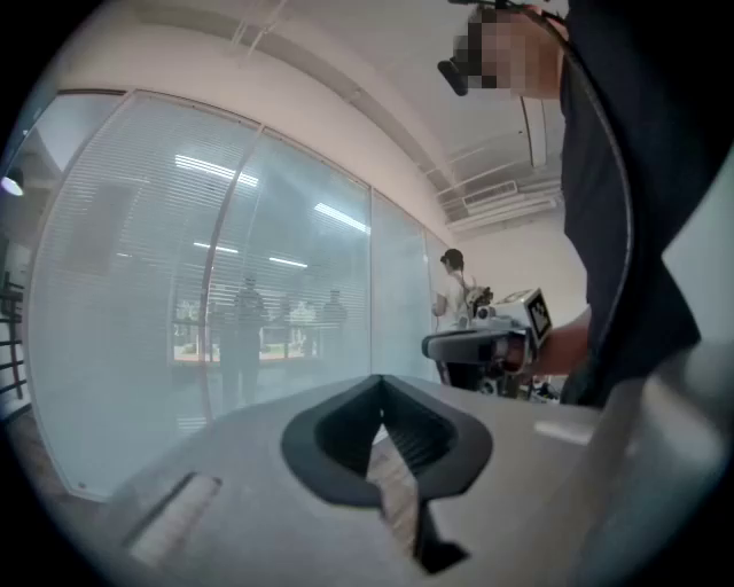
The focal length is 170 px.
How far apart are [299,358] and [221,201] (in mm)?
953

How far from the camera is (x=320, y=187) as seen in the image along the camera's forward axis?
3.722 feet

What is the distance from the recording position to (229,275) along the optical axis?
700mm

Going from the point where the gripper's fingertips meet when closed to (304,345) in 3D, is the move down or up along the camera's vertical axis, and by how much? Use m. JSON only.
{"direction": "down", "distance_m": 0.258}

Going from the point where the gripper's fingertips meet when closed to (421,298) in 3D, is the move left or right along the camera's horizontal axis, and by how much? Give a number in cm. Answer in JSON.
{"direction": "right", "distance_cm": 56.2}

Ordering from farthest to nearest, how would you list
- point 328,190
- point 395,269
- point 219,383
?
point 395,269 → point 328,190 → point 219,383

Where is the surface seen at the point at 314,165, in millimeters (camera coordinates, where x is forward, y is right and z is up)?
(1113, -416, 951)

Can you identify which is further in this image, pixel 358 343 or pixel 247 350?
pixel 358 343

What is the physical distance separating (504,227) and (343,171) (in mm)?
3053

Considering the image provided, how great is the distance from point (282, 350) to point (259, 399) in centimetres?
28.5

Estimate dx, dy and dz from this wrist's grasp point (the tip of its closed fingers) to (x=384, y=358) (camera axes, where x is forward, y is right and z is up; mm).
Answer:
(1251, 114, -498)

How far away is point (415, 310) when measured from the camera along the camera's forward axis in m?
1.759

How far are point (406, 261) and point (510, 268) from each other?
226.5 centimetres

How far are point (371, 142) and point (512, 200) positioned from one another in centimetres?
221.2

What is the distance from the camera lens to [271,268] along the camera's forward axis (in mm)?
851

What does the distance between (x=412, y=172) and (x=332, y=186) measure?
165.9 cm

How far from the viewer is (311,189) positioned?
108.0 cm

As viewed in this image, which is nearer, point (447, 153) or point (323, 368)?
point (323, 368)

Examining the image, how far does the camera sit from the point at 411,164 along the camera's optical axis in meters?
2.268

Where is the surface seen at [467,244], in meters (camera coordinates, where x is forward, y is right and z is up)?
(3.096, 1.917, 0.912)

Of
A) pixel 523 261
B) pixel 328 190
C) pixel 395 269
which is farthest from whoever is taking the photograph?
pixel 523 261

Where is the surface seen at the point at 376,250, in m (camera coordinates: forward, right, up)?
(1.454, 0.059, 0.346)

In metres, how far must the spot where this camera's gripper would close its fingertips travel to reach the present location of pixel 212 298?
0.894

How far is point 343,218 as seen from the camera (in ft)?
4.088

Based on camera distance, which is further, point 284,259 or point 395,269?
point 395,269

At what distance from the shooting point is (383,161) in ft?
5.711

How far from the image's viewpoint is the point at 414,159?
2.276 m
